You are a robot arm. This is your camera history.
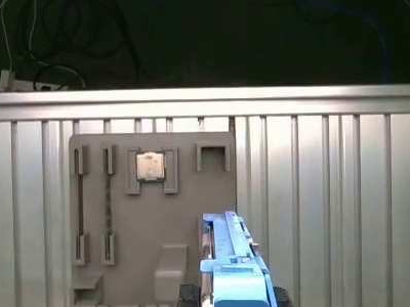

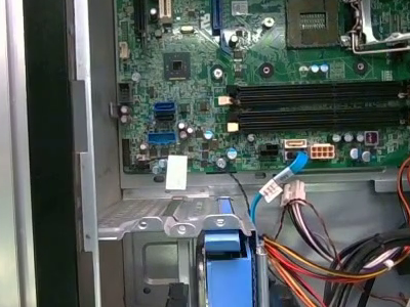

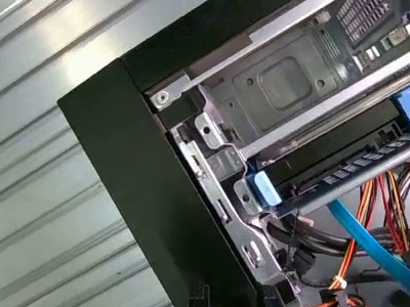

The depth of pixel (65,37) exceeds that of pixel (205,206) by 185 mm.
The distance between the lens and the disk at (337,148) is 186 mm.
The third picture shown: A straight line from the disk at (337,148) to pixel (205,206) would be 66 mm long.
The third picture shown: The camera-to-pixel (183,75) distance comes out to 178 mm.
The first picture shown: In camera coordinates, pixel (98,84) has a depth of 1343 mm.
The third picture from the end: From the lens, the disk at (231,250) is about 174 mm away.
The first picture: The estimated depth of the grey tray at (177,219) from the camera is 511 mm.
